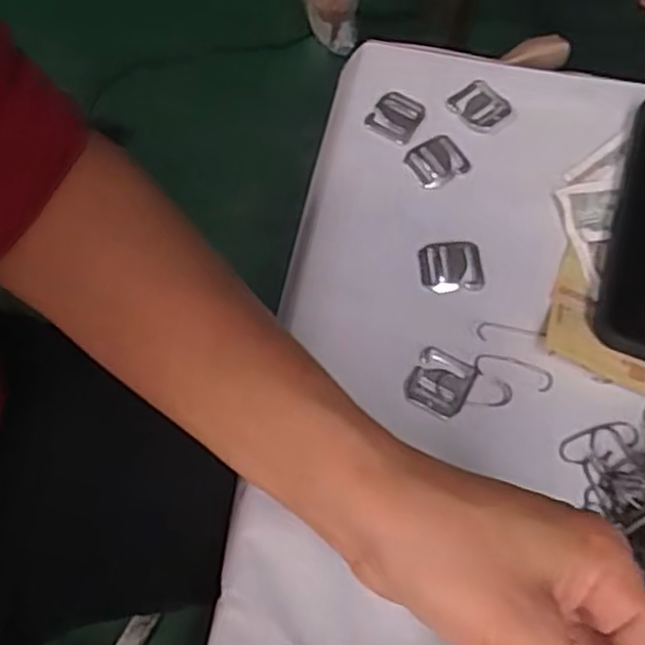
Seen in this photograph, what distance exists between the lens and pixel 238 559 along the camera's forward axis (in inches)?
13.55

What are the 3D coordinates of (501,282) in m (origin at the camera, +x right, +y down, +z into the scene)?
(0.097, -0.025, 0.405)

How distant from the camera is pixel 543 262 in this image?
408 mm

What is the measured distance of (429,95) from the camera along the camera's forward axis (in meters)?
0.45

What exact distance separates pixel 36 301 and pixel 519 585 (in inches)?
8.61

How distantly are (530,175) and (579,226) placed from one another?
41 millimetres

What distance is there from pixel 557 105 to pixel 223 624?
0.35m

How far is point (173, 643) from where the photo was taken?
1024mm

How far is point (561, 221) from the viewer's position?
0.42 m

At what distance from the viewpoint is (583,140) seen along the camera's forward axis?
1.445 ft

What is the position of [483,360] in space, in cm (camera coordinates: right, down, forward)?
(8.3, 1.8, 38.8)

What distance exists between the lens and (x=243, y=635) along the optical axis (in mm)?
333

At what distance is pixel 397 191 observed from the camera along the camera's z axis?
0.42m

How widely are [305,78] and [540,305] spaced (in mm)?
1271

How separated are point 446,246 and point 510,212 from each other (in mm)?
45

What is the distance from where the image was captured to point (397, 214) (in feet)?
1.36

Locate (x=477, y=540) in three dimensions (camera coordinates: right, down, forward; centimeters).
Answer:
(4.4, 6.1, 21.4)
